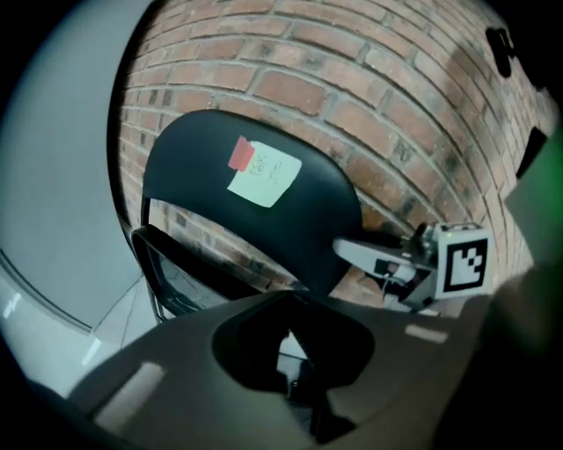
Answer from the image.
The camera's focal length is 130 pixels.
From where the picture was taken, the backrest at pixel (299, 220) is about one hundred ninety-four millimetres away.
Checking the spot at (236, 109) against the spot at (220, 242), the one with less depth is the spot at (236, 109).
In this image, the depth of the spot at (244, 174) is roughly one hundred seventy-six millimetres.
From the viewpoint of this photo, the spot at (331, 118) is one hundred fifty-two millimetres away.
The image puts the spot at (371, 188) at a depth of one hundred eighty-one millimetres.
From where the picture was taken, the spot at (178, 209) is about three hundred millimetres away.
Measured from the camera, the spot at (239, 153) is one hundred sixty-six millimetres away.
